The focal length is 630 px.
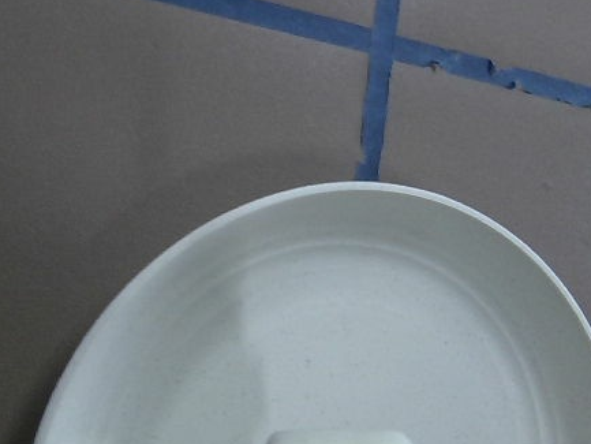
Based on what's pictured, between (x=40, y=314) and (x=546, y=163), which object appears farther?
(x=546, y=163)

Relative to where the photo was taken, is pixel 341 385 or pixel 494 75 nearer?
pixel 341 385

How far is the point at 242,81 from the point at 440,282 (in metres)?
0.102

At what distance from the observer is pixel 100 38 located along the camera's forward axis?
21.1cm

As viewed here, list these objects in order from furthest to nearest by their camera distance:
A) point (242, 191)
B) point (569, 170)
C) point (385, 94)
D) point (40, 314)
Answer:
point (569, 170), point (385, 94), point (242, 191), point (40, 314)

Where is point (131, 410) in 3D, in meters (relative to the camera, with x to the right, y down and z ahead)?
(-0.050, 0.058, 0.194)

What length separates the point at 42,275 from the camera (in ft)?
0.656

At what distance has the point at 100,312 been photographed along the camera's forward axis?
0.204 meters

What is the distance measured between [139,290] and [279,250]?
5.0 centimetres

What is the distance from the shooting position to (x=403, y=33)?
0.246 meters

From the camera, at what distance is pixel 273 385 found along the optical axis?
21.5cm

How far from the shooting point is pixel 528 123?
0.260 meters

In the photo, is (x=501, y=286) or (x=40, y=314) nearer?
(x=40, y=314)

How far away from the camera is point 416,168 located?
24.3 cm

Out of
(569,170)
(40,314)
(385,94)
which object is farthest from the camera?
(569,170)

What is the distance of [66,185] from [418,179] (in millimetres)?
127

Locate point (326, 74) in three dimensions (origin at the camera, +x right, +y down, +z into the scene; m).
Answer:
(0.012, -0.054, 0.235)

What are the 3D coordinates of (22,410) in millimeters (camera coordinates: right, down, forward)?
(-84, 58, 194)

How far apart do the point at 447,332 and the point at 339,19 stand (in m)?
0.123

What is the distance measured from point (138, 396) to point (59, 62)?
0.361ft

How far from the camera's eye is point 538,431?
241 mm

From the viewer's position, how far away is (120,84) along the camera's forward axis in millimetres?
212

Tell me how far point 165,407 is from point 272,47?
0.425ft
